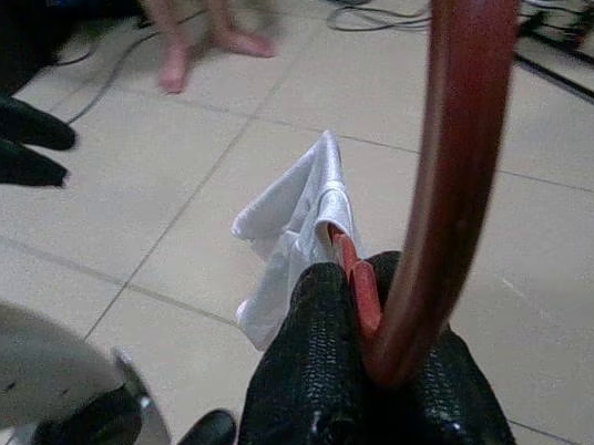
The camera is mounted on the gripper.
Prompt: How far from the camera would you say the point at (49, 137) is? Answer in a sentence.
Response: In this image, the depth of the point at (49, 137) is roughly 10.4 in.

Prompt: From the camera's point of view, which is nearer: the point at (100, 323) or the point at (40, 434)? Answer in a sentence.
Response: For the point at (100, 323) versus the point at (40, 434), closer to the camera is the point at (40, 434).

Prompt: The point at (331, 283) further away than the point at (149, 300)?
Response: Nope

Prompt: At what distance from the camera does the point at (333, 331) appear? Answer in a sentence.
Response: From where the picture was taken, the point at (333, 331) is about 2.5 in away.

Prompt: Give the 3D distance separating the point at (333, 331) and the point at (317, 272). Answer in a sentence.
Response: Taking depth into account, the point at (333, 331) and the point at (317, 272) are 0.7 in apart.

